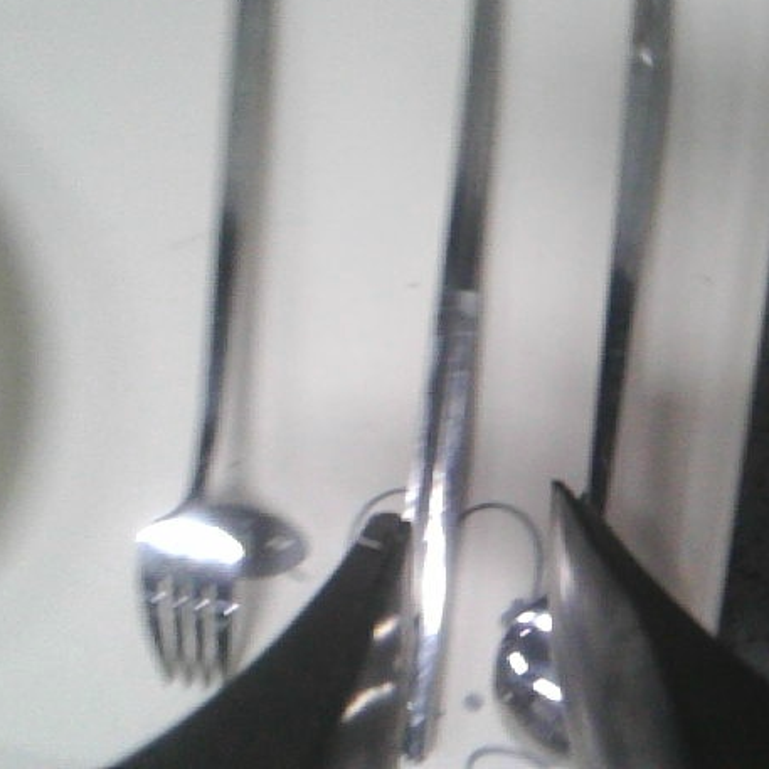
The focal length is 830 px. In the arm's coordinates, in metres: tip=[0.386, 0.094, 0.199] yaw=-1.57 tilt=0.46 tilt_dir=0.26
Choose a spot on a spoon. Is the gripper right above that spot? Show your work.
Spoon: at (525, 672)
Going straight down, the gripper lands at: (532, 505)
Offset right in the picture ~ -0.002 m
Offset up in the picture ~ -0.039 m
Picture right, in the arm's axes = (cos(yaw), sin(yaw)) = (cos(-1.57), sin(-1.57)) = (0.001, -1.000)
Picture up, in the arm's axes = (-sin(yaw), cos(yaw)) = (1.000, 0.001)
Move = offset right * picture right + offset up * picture up = -0.002 * (0.001, -1.000) + (-0.039) * (1.000, 0.001) = (-0.039, 0.002) m
Target = tip + move = (0.386, 0.094) + (-0.039, 0.002) = (0.347, 0.096) m
Distance to move = sqrt((-0.039)**2 + 0.002**2) = 0.039 m
Lined up (within 0.02 m)? 0.039 >= 0.02, so no
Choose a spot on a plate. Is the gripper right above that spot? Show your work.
Plate: at (79, 71)
Going straight down, the gripper lands at: (532, 505)
Offset right in the picture ~ -0.111 m
Offset up in the picture ~ 0.112 m
Picture right, in the arm's axes = (cos(yaw), sin(yaw)) = (cos(-1.57), sin(-1.57)) = (0.001, -1.000)
Picture up, in the arm's axes = (-sin(yaw), cos(yaw)) = (1.000, 0.001)
Move = offset right * picture right + offset up * picture up = -0.111 * (0.001, -1.000) + 0.112 * (1.000, 0.001) = (0.112, 0.111) m
Target = tip + move = (0.386, 0.094) + (0.112, 0.111) = (0.498, 0.205) m
Distance to move = sqrt(0.112**2 + 0.111**2) = 0.158 m
Lined up (within 0.02 m)? 0.158 >= 0.02, so no
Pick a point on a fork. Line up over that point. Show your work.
Fork: at (192, 551)
Going straight down, the gripper lands at: (532, 505)
Offset right in the picture ~ -0.080 m
Offset up in the picture ~ -0.009 m
Picture right, in the arm's axes = (cos(yaw), sin(yaw)) = (cos(-1.57), sin(-1.57)) = (0.001, -1.000)
Picture up, in the arm's axes = (-sin(yaw), cos(yaw)) = (1.000, 0.001)
Move = offset right * picture right + offset up * picture up = -0.080 * (0.001, -1.000) + (-0.009) * (1.000, 0.001) = (-0.009, 0.080) m
Target = tip + move = (0.386, 0.094) + (-0.009, 0.080) = (0.377, 0.174) m
Distance to move = sqrt((-0.009)**2 + 0.080**2) = 0.081 m
Lined up before moving (within 0.02 m)? 0.081 >= 0.02, so no
